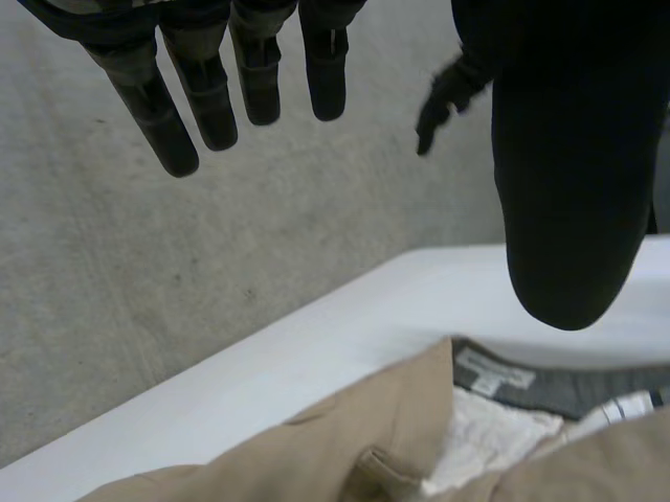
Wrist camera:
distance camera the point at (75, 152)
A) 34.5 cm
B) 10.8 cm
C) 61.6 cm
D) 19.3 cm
C
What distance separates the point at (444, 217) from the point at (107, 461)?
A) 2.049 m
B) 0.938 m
B
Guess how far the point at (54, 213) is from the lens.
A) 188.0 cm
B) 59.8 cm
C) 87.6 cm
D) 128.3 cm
B
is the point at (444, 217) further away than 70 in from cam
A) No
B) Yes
A
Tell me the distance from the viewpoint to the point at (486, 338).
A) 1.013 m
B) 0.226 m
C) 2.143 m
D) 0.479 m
D
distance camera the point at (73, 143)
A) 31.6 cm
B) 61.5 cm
B
